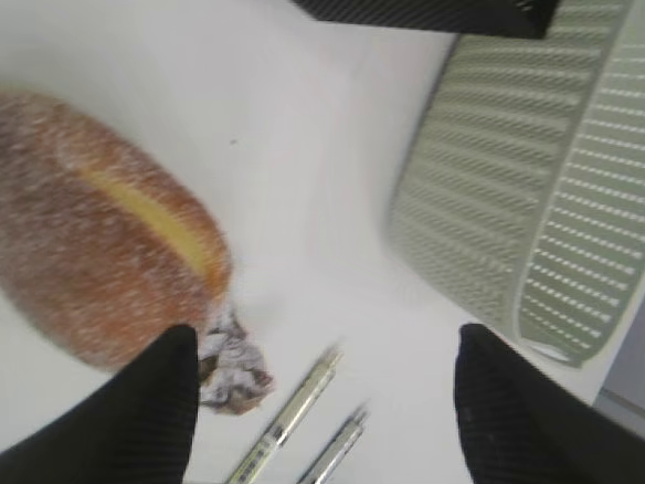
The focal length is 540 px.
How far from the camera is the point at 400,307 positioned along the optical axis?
34.8 cm

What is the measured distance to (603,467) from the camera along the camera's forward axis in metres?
0.07

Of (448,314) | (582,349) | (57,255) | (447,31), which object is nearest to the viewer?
(57,255)

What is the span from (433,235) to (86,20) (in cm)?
17.9

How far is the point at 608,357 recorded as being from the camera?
0.66 m

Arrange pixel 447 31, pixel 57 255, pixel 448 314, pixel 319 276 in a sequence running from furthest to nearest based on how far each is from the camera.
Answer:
pixel 448 314 > pixel 319 276 > pixel 447 31 > pixel 57 255

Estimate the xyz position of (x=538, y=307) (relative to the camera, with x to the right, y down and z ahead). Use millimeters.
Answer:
(139, 42, 355)

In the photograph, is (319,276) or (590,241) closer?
(319,276)

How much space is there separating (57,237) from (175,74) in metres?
0.09

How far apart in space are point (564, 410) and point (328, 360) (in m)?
0.23

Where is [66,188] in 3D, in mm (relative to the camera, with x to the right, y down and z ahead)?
(-66, -14, 140)

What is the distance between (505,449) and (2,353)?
0.581ft

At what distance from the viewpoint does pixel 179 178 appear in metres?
0.22

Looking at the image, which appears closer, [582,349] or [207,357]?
[207,357]

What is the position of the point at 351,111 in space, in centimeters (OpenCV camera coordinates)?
(1.4, -6.4, 26.5)

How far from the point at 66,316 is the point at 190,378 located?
0.181 ft

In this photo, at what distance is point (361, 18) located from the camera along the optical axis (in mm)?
205

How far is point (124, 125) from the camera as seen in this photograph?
0.20 meters

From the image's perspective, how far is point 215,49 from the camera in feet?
0.68

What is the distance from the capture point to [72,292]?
0.14m

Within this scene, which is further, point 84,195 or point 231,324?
point 231,324

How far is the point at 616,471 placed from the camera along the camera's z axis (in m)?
0.07

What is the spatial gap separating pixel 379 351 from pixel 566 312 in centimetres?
11.9
